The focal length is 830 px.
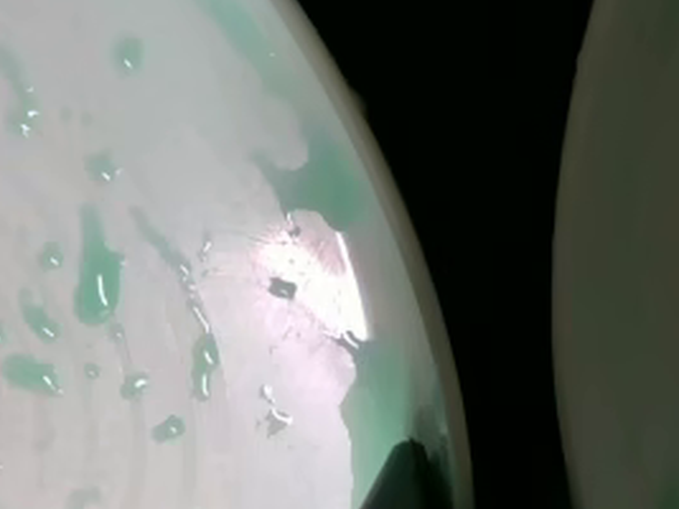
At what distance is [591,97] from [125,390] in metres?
0.069

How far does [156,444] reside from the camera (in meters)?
0.112

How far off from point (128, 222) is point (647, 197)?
0.197 feet

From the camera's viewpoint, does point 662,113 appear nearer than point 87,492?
Yes

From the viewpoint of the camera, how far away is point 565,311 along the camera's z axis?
0.088 m

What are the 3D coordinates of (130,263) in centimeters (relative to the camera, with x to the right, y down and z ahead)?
(-2.5, 0.1, 10.4)

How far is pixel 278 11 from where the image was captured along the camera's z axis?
3.42 inches

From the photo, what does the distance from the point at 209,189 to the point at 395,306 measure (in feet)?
0.083

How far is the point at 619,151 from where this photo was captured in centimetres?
8.0

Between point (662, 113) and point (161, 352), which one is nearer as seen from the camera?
point (662, 113)

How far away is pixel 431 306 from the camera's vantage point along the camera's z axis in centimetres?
9.1

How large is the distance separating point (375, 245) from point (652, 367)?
3.3 cm

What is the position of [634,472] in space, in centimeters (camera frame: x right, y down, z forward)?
(3.3, 2.4, 8.9)

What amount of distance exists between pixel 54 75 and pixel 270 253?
0.105 feet

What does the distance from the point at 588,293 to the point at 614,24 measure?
0.028 m

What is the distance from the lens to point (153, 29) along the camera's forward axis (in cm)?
9.2

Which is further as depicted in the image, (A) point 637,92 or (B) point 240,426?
(B) point 240,426

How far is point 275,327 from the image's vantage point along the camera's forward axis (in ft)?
0.329

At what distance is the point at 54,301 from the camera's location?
0.357ft

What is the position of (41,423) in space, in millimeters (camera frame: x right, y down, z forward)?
(-39, 22, 116)

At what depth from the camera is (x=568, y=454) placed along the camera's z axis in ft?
0.299
